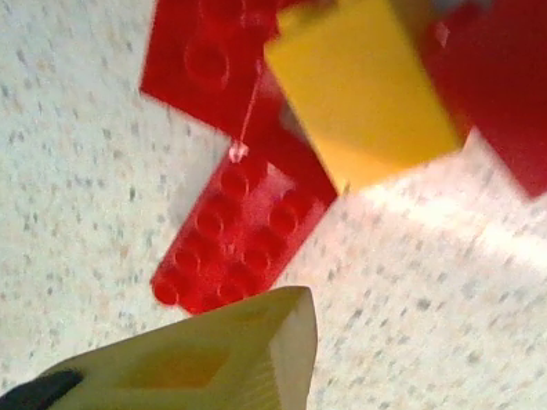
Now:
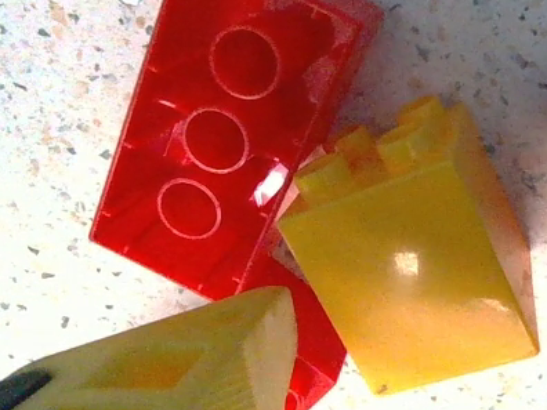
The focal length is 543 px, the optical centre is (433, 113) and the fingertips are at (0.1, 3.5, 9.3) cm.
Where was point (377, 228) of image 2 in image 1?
[336, 51]
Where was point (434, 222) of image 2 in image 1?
[375, 41]
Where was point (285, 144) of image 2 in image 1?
out of view
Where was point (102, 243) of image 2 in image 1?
[147, 94]
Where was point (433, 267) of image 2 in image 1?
[378, 80]
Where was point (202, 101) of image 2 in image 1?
out of view
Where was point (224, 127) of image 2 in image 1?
out of view
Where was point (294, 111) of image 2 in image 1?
out of view
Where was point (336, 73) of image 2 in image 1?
out of view
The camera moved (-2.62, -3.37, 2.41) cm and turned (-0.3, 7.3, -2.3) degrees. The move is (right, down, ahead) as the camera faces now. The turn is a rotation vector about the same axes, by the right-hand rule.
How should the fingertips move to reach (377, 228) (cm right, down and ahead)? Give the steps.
Same point in image 1: (336, 51)
Lens distortion: small
Without the rotation = (336, 51) rotated by (0.3, -7.3, 2.3) degrees = (265, 41)
Shift in y = 41 - 228 = -187 px
Pixels from centre = 41 - 113 = -72 px
Depth = (focal length × move down - pixels from centre × move ahead) / shift = (543 × (-3.37) - (-72) × 2.41) / (-187) = (-1829.91 - (-173.52)) / (-187) = -1656.39 / (-187) = 8.9 cm
Right of the camera = (x - centre x) × depth / focal length = (377 - 433) × 8.9 / 543 = -0.9 cm
Down from the camera = (y - centre y) × depth / focal length = (228 - 113) × 8.9 / 543 = 1.9 cm
Offset = (right, down, depth) - fingertips = (-0.9, 1.9, 8.9) - (0.1, 3.5, 9.3) = (-1.0, -1.6, -0.4) cm
Would the fingertips close on that exact spot? maybe
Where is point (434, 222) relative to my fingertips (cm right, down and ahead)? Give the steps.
Same point in image 1: (375, 41)
Lens distortion: small
Without the rotation = (375, 41) rotated by (0.3, -7.3, 2.3) degrees = (307, 33)
Shift in y = 33 - 222 = -189 px
Pixels from centre = 33 - 113 = -80 px
Depth = (focal length × move down - pixels from centre × move ahead) / shift = (543 × (-3.37) - (-80) × 2.41) / (-189) = (-1829.91 - (-192.8)) / (-189) = -1637.11 / (-189) = 8.7 cm
Right of the camera = (x - centre x) × depth / focal length = (434 - 433) × 8.7 / 543 = 0.0 cm
Down from the camera = (y - centre y) × depth / focal length = (222 - 113) × 8.7 / 543 = 1.7 cm
Offset = (right, down, depth) - fingertips = (0.0, 1.7, 8.7) - (0.1, 3.5, 9.3) = (-0.1, -1.8, -0.6) cm
Would the fingertips close on that exact spot? no
